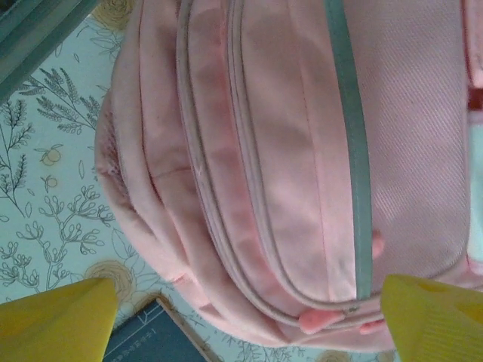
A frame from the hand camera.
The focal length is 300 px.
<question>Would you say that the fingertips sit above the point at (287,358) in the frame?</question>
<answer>Yes.</answer>
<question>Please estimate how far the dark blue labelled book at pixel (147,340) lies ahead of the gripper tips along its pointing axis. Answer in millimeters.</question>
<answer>The forward distance from the fingertips along the tool axis to the dark blue labelled book at pixel (147,340) is 82 mm.</answer>
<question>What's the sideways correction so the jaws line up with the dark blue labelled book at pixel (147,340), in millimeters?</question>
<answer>The off-center distance of the dark blue labelled book at pixel (147,340) from the gripper centerline is 78 mm left.</answer>
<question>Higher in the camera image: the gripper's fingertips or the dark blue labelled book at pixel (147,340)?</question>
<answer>The gripper's fingertips are higher in the camera image.</answer>
